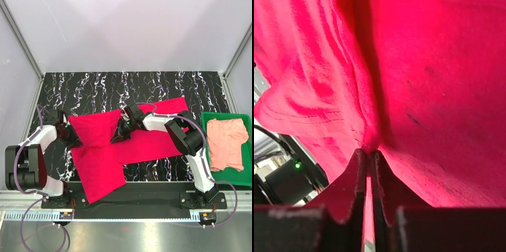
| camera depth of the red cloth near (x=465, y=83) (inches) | 3.1 |
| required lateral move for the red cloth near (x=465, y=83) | right |
